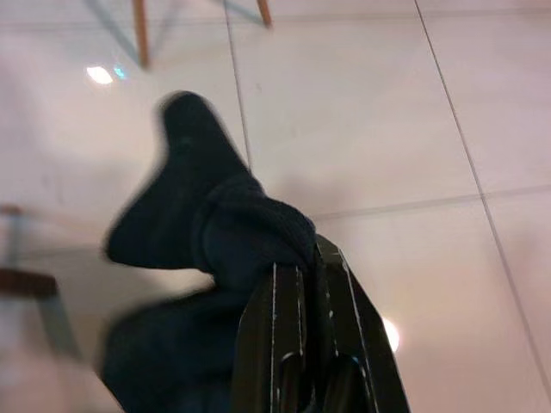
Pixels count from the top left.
**Question:** Find out if the spot at (202, 216) is farther than 2 inches from the camera
(yes/no)
**Answer:** Yes.

**Question:** Give me the depth of the spot at (60, 77).
**Answer:** About 32.6 inches.

**Question:** distance the spot at (456, 272) and the spot at (225, 58)
**Answer:** About 29.9 inches.

**Question:** Report the depth value at the spot at (65, 42).
**Answer:** About 33.3 inches.

